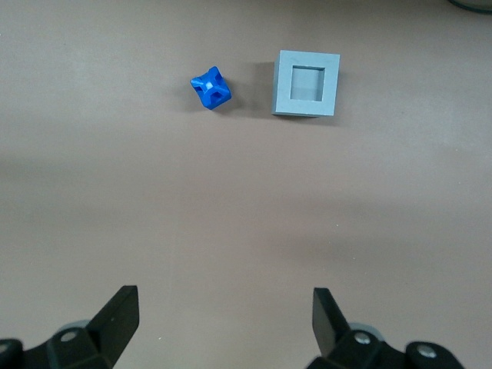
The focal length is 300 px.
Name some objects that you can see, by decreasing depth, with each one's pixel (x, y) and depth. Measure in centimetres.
small blue plastic block: [305, 84]; 46.2 cm
small blue plastic block: [211, 88]; 43.2 cm

